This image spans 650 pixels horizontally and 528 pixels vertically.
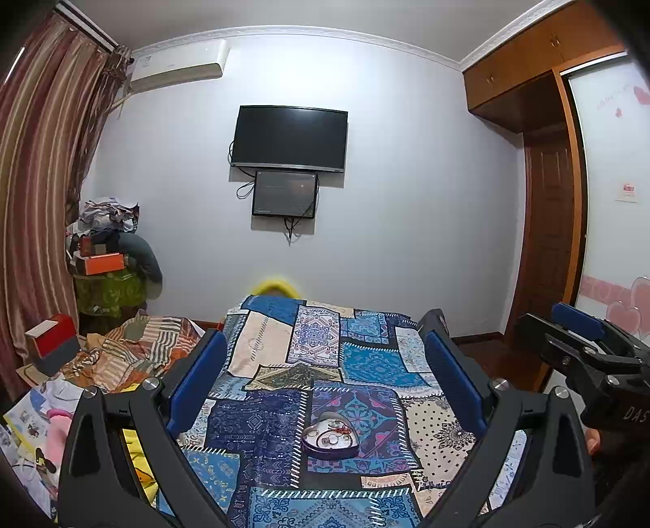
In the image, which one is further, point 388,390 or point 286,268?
point 286,268

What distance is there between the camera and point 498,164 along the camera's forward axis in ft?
5.61

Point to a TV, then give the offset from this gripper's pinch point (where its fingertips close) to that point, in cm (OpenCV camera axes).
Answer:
(289, 138), offset (-23.6, -82.2, 131.9)

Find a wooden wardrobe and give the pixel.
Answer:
(544, 243)

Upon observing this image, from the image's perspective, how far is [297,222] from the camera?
1.62 m

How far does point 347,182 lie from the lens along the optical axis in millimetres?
1608

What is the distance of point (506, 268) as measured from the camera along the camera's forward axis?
6.150ft

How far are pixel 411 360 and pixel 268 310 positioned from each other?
557 millimetres

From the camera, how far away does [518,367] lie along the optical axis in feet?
4.81

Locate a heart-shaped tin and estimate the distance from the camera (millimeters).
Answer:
[329, 437], 360 millimeters

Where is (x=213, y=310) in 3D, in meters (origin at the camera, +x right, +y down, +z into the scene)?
(-0.815, 0.355, 1.650)

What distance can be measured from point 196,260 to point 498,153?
2.64 meters

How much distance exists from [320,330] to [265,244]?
35.20 inches

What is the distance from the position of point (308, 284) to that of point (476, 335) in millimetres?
1638

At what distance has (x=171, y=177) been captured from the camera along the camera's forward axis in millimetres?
1459

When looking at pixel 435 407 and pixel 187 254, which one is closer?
pixel 435 407

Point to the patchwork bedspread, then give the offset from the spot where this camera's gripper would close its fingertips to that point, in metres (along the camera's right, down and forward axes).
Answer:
(280, 405), offset (-0.093, 0.259, 0.311)

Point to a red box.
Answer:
(53, 336)

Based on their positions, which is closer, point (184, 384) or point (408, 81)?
point (184, 384)

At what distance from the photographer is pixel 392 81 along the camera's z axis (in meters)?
1.50

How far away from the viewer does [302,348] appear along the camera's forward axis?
0.80 meters

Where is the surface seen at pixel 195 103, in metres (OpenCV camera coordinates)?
(-0.965, -1.170, 1.381)
